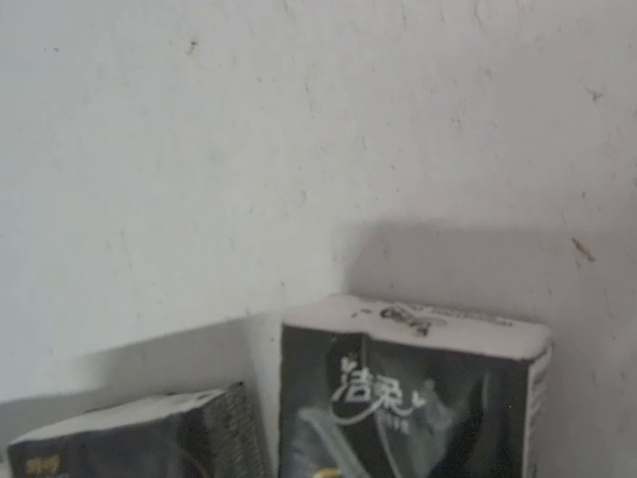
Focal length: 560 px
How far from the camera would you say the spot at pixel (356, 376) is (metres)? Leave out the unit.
0.09
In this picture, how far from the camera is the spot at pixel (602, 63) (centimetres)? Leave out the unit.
9
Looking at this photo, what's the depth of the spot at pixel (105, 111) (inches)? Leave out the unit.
5
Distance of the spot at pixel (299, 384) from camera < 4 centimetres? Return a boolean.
False
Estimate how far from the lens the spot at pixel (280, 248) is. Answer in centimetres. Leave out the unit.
12
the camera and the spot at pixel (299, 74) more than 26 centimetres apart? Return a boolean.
False
